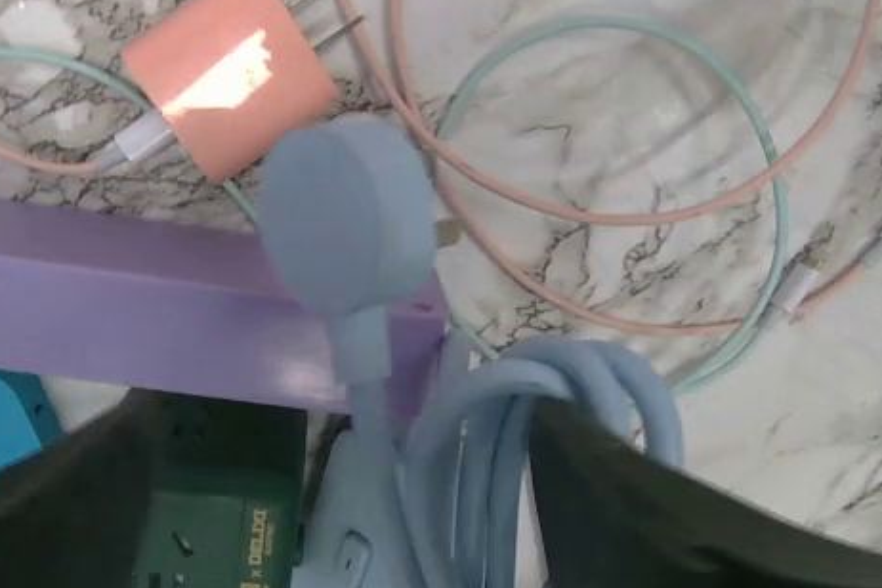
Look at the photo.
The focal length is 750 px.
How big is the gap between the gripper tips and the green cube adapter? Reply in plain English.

The gap from the gripper tips to the green cube adapter is around 8 cm.

